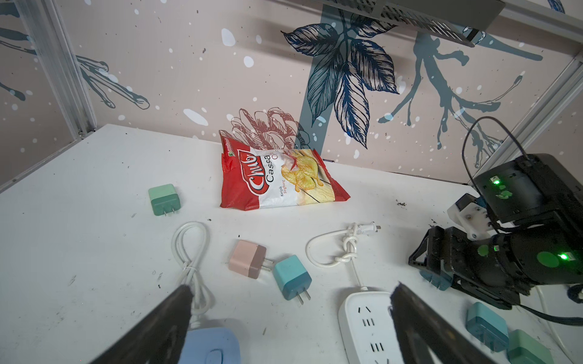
vector from the fingertips to the teal plug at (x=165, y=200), camera axes (x right, y down, z forward), in mm?

[-213, -14, 256]

In mm, what is the displacement from the camera's optical center to the long white power strip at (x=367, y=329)? Use the axes x right, y down, z forward.

[98, 179, 258]

